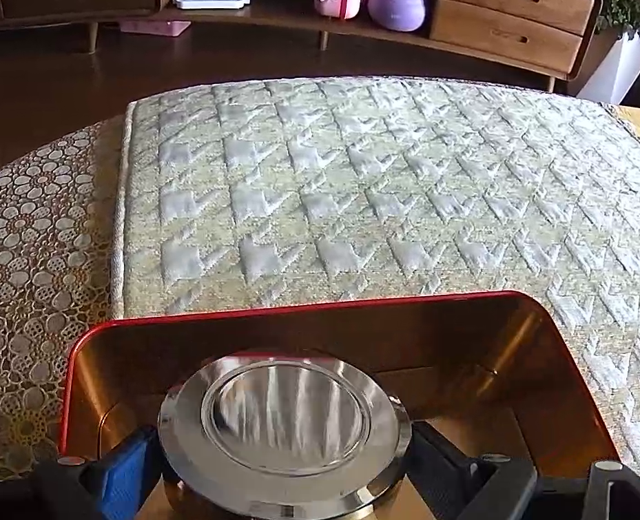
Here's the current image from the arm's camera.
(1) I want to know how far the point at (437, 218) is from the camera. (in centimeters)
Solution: Around 32.8cm.
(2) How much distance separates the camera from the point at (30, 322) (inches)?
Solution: Somewhere near 9.3in.
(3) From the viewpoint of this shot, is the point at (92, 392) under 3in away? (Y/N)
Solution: N
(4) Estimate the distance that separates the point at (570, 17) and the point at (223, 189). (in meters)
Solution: 1.540m
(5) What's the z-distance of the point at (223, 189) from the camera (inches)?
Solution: Approximately 12.4in.
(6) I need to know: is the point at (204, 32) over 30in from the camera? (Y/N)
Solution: Y
